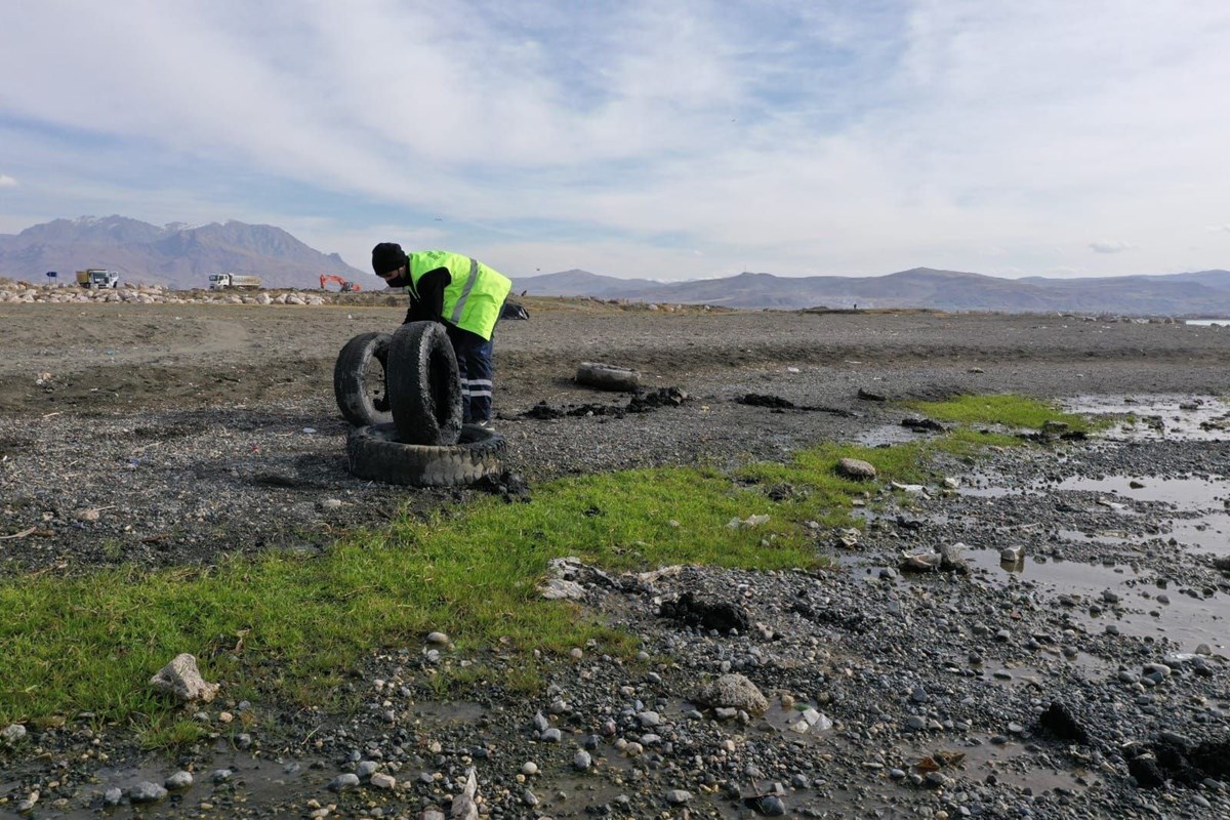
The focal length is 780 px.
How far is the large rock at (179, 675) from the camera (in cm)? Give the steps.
Opposite edges: (172, 659), (208, 702)
Physical span ≈ 29.2 cm
Span in the image = √((208 - 172)² + (702 - 659)²) = 56 px
Distance from the camera = focal length · physical span / span in the image = 780 · 29.2 / 56 = 406.7 cm
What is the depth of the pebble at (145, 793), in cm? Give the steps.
Opposite edges: (128, 792), (167, 791)
Physical span ≈ 17.0 cm
Span in the image = √((167 - 128)² + (792 - 791)²) = 39 px
Distance from the camera = focal length · physical span / span in the image = 780 · 17.0 / 39 = 340.0 cm
